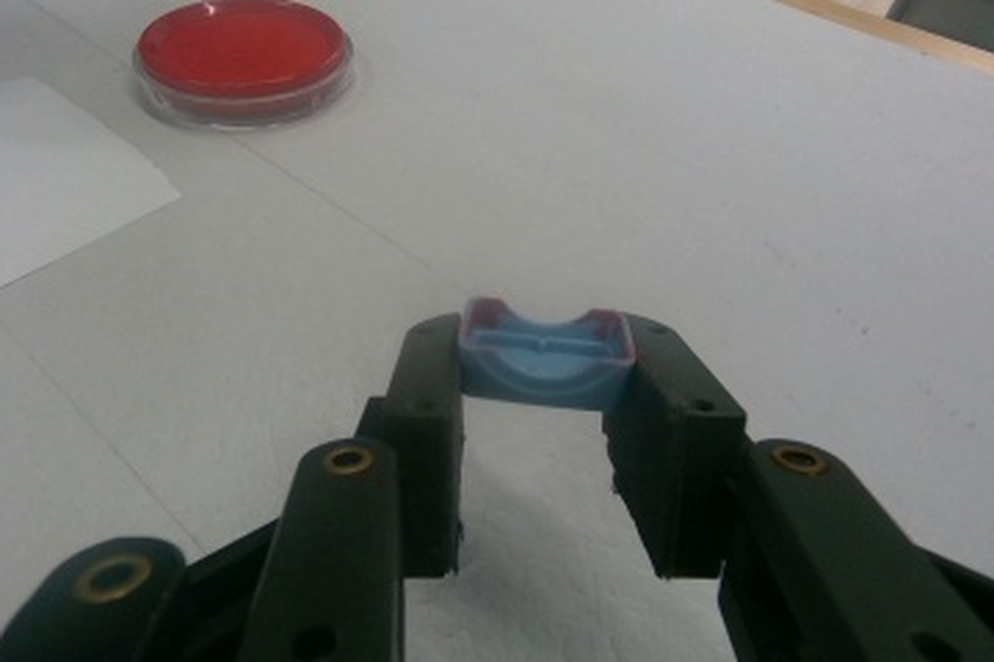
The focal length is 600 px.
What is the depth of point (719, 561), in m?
0.073
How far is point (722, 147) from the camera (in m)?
0.234
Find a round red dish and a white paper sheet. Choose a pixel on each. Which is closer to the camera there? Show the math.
Round red dish: pixel (241, 62), depth ≈ 21.9 cm
White paper sheet: pixel (26, 180), depth ≈ 18.7 cm
Compare the depths: 18.7 < 21.9
Closer: white paper sheet
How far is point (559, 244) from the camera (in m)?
0.189
